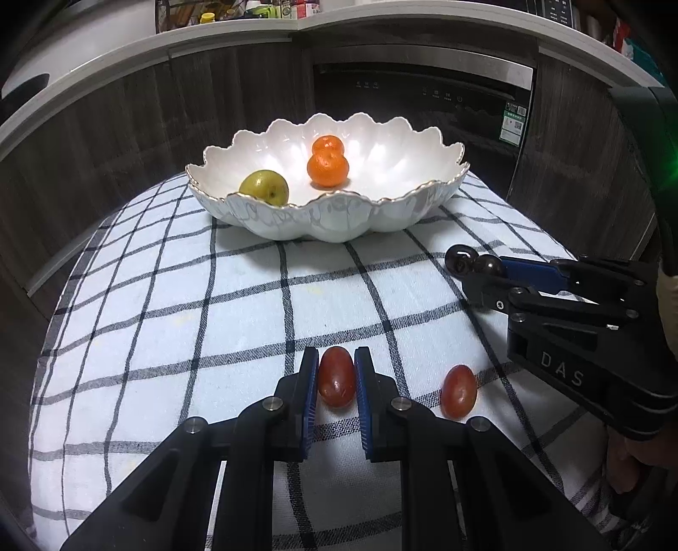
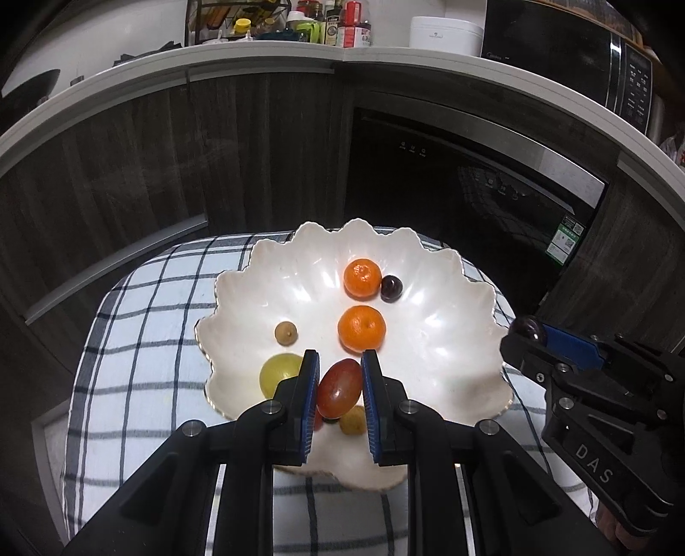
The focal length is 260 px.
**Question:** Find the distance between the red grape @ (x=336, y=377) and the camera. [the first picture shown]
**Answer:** 10.7 centimeters.

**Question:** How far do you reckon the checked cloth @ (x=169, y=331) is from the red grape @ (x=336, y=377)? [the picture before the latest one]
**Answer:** 13.1 centimeters.

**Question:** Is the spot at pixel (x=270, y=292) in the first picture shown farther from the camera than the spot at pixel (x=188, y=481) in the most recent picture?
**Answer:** Yes.

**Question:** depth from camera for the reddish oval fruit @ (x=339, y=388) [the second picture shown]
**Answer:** 10.8 centimeters.

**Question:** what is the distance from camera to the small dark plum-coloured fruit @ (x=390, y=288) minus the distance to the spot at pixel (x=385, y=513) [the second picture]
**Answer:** 14.4 centimeters.

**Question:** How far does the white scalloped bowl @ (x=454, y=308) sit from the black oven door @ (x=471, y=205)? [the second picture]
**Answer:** 29.8 centimeters.

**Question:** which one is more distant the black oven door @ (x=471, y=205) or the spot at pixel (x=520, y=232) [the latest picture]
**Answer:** The black oven door @ (x=471, y=205).

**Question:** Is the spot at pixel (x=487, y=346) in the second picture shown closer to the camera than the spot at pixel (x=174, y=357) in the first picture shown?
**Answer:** No.

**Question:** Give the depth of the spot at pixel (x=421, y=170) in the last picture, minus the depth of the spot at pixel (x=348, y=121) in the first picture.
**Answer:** 18.5 centimeters.

